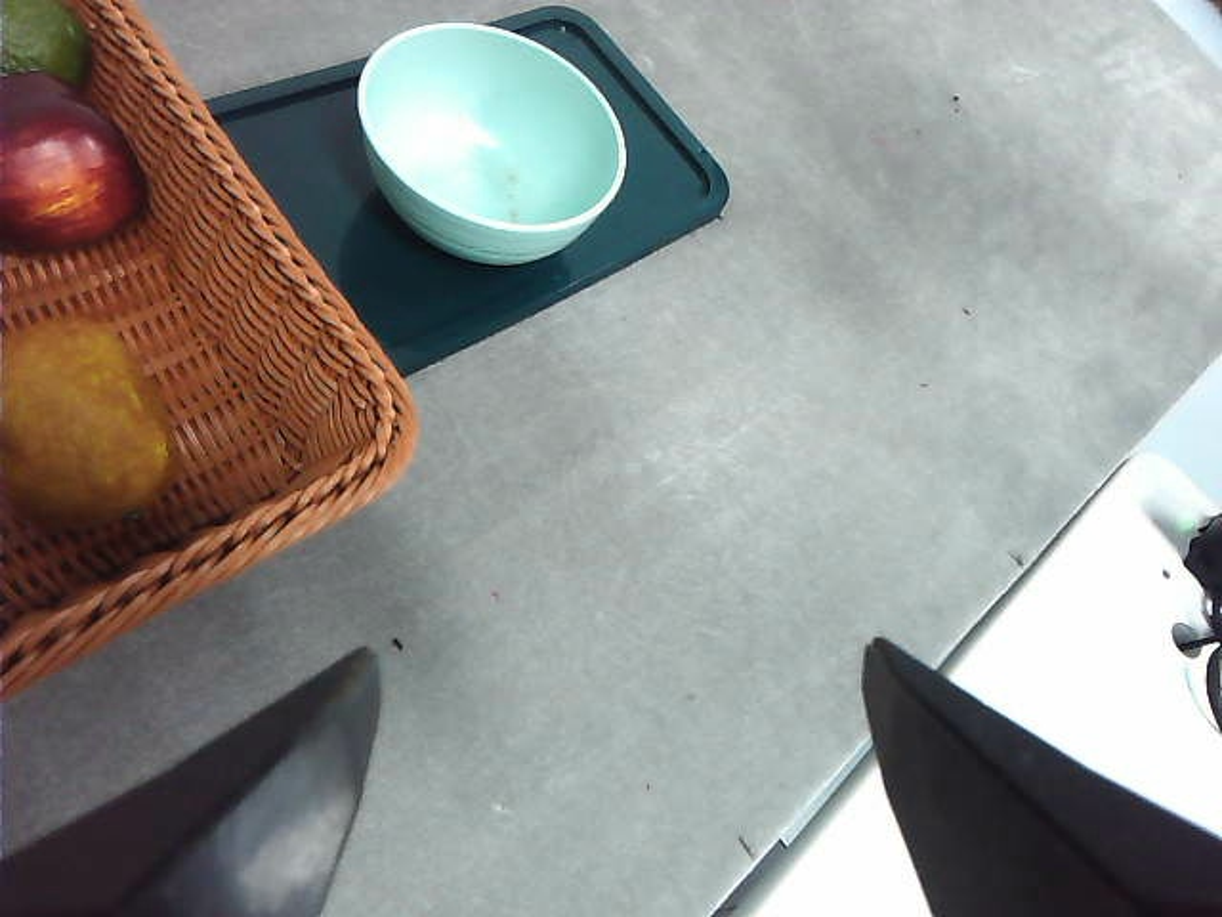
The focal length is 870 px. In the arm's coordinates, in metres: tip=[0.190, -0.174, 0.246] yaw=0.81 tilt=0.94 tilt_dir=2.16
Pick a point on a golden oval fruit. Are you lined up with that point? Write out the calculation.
Golden oval fruit: pixel (75, 425)
Where the gripper would land if it went straight down: (448, 862)
Error right in the image ≈ -0.137 m
Error up in the image ≈ 0.115 m
Image right, in the arm's axes = (cos(yaw), sin(yaw)) = (cos(0.81), sin(0.81)) = (0.689, 0.724)
Image up, in the arm's axes = (-sin(yaw), cos(yaw)) = (-0.724, 0.689)
Move = error right * image right + error up * image up = -0.137 * (0.689, 0.724) + 0.115 * (-0.724, 0.689) = (-0.178, -0.020) m
Goal = tip + move = (0.190, -0.174) + (-0.178, -0.020) = (0.012, -0.194) m
Length of the move = sqrt((-0.178)^2 + (-0.020)^2) = 0.179 m
Lined up (within 0.02 m)? 0.179 >= 0.02, so no
